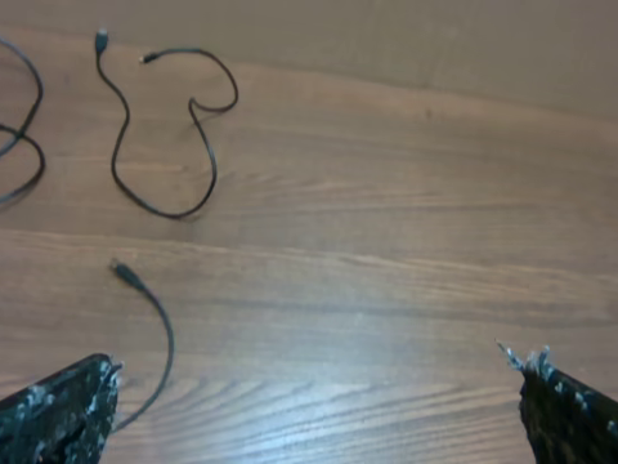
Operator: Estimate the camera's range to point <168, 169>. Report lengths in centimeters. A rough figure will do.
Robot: 57 cm
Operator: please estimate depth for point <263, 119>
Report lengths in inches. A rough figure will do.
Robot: 26 in
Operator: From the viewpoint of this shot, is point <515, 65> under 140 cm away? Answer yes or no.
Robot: Yes
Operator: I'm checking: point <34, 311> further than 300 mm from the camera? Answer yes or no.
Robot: Yes
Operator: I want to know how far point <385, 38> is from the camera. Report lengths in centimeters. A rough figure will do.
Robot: 70 cm
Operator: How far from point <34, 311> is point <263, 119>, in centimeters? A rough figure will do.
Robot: 39 cm
